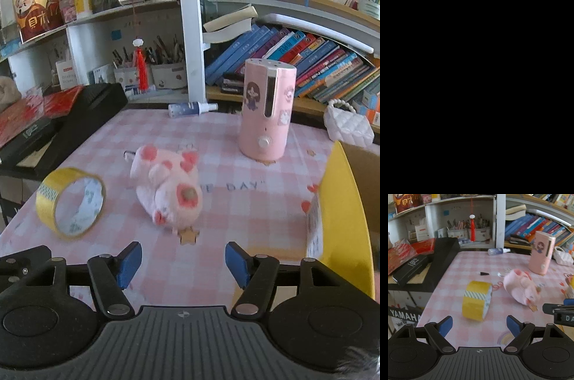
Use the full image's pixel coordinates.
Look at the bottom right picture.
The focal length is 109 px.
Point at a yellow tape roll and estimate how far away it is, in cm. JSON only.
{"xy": [476, 300], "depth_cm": 20.0}
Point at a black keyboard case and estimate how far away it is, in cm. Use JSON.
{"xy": [444, 262], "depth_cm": 41.0}
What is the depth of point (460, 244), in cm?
60.3
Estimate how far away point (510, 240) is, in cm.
54.5
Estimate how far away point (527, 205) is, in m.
0.452
